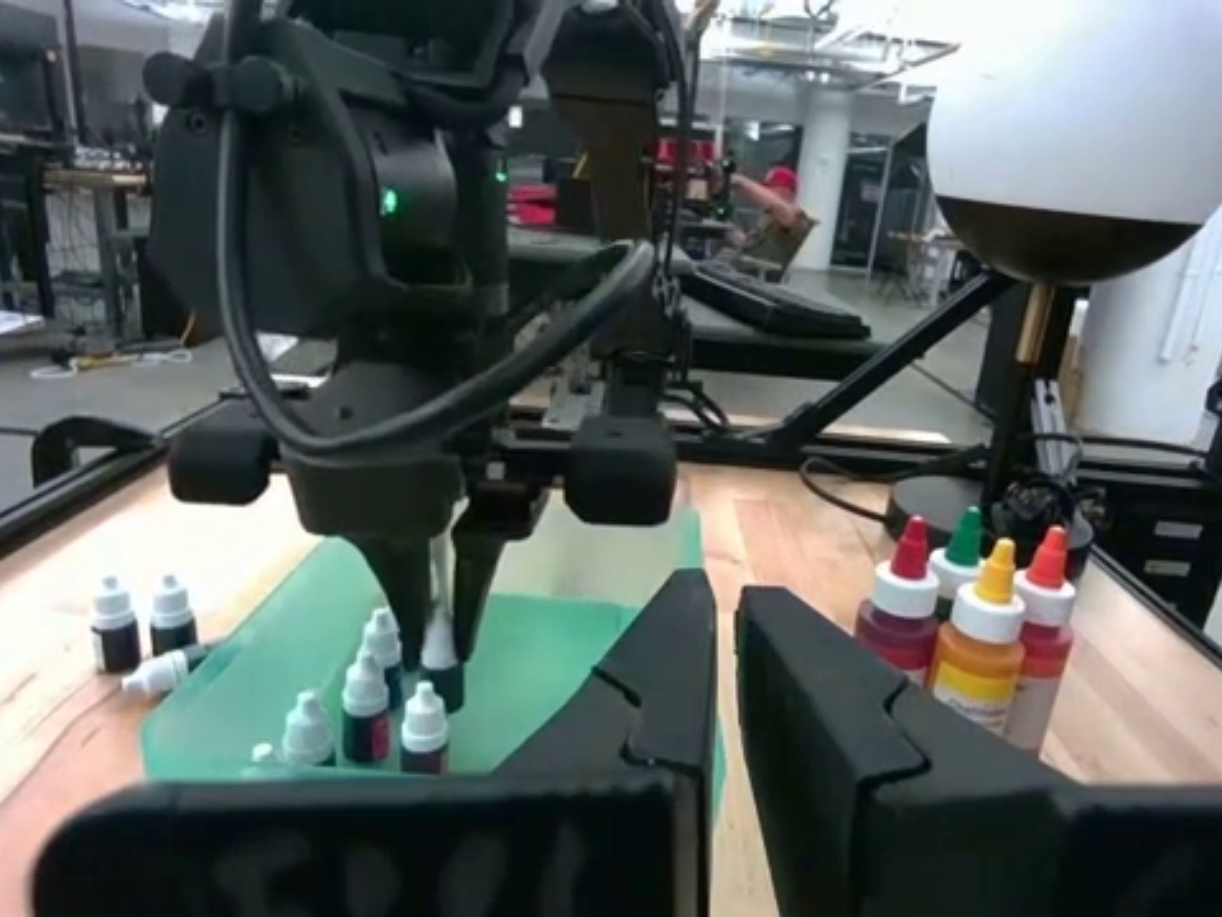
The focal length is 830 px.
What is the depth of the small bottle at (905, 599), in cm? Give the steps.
True span: about 2.9 cm
Endpoints: (870, 598), (936, 601)
Apparent span = sqrt((936 - 870)^2 + (601 - 598)^2) = 66 px
Depth = focal length * true span / apparent span = 830 * 2.9 / 66 = 36.5 cm
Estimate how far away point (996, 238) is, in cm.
68.3
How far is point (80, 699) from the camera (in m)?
0.428
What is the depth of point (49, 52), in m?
3.249
